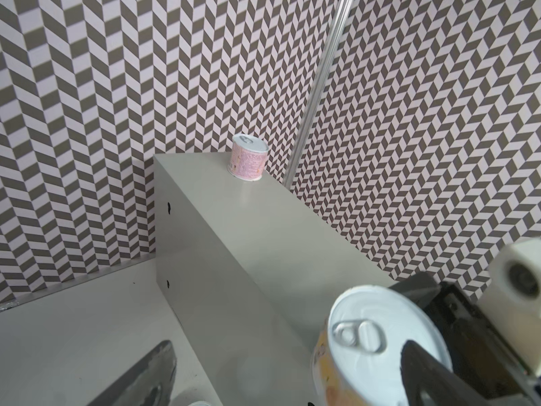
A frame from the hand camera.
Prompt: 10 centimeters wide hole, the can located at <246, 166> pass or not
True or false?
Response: true

